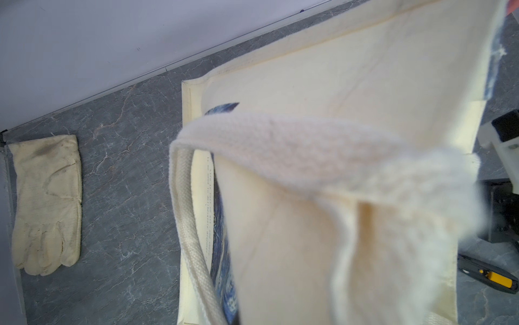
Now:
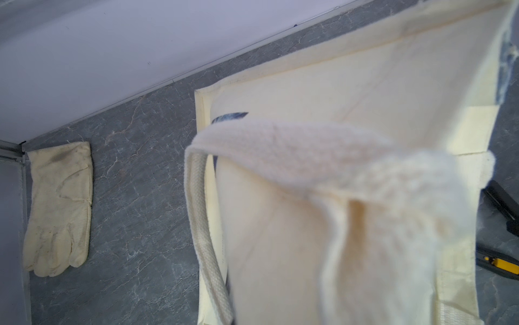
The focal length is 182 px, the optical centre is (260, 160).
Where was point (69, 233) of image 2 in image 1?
[58, 231]
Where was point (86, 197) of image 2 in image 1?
[75, 194]
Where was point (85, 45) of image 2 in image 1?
[62, 28]
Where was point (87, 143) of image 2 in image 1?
[73, 136]
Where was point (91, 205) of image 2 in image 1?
[81, 203]
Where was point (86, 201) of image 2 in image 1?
[75, 199]
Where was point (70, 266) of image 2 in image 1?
[62, 266]
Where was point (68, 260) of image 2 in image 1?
[59, 259]
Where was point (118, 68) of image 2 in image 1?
[104, 54]
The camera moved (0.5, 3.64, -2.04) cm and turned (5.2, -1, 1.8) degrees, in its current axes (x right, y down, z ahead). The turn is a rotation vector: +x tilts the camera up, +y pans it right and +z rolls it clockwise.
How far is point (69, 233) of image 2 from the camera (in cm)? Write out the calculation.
Same point in image 1: (58, 231)
Lens distortion: small
With the camera's turn undone = (58, 231) rotated by (-5.2, 1, -1.8) degrees = (59, 256)
Disparity in y = 256 - 233 = 23 px
Pixels from centre = 256 - 160 = 96 px
Depth = (focal length · move down - pixels from centre · move ahead) / disparity = (182 · 3.64 - 96 · (-2.04)) / 23 = (662.48 - (-195.84)) / 23 = 858.32 / 23 = 37.3 cm
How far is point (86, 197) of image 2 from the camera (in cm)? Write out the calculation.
Same point in image 1: (75, 194)
Lens distortion: small
With the camera's turn undone = (75, 194) rotated by (-5.2, 1, -1.8) degrees = (79, 217)
Disparity in y = 217 - 197 = 20 px
Pixels from centre = 217 - 160 = 57 px
Depth = (focal length · move down - pixels from centre · move ahead) / disparity = (182 · 3.64 - 57 · (-2.04)) / 20 = (662.48 - (-116.28)) / 20 = 778.76 / 20 = 38.9 cm
